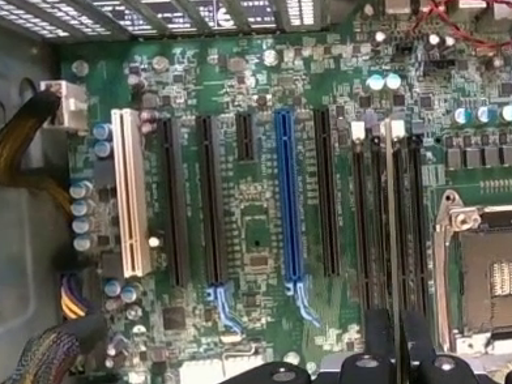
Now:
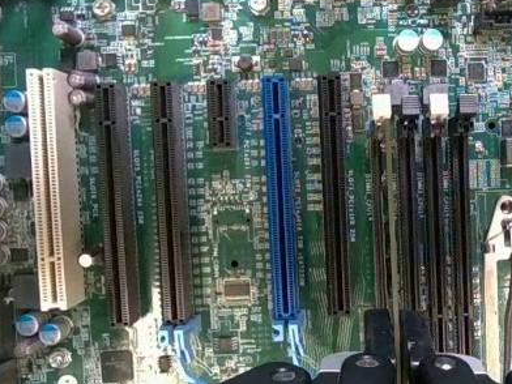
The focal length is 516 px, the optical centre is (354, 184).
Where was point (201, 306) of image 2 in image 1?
[233, 273]
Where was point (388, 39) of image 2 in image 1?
[362, 81]
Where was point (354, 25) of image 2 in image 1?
[338, 71]
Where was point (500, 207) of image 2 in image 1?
[445, 198]
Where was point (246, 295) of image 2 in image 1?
[265, 265]
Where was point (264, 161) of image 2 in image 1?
[276, 169]
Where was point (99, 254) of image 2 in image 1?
[161, 237]
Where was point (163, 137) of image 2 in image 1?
[206, 155]
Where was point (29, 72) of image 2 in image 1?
[113, 112]
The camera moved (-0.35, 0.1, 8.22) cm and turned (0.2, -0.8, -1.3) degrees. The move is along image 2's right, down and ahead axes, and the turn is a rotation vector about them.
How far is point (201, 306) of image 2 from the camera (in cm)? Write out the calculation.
Match in image 1: (233, 273)
Lens distortion: small
Corrected for the turn = (233, 273) rotated by (-0.2, 0.8, 1.3) degrees = (239, 272)
Parallax in x = 239 - 201 = 38 px
Pixels from centre = 239 - 354 = -115 px
Depth = (focal length * move right - pixels from centre * move ahead) / parallax = (516 * (-0.35) - (-115) * 8.22) / 38 = (-180.6 - (-945.3)) / 38 = 764.7 / 38 = 20.1 cm
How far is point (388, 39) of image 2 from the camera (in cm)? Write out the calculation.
Match in image 1: (362, 81)
Lens distortion: small
Corrected for the turn = (362, 81) rotated by (-0.2, 0.8, 1.3) degrees = (372, 83)
Parallax in y = 83 - 39 = 44 px
Pixels from centre = 83 - 184 = -101 px
Depth = (focal length * move down - pixels from centre * move ahead) / parallax = (516 * 0.1 - (-101) * 8.22) / 44 = (51.6 - (-830.22)) / 44 = 881.82 / 44 = 20.0 cm
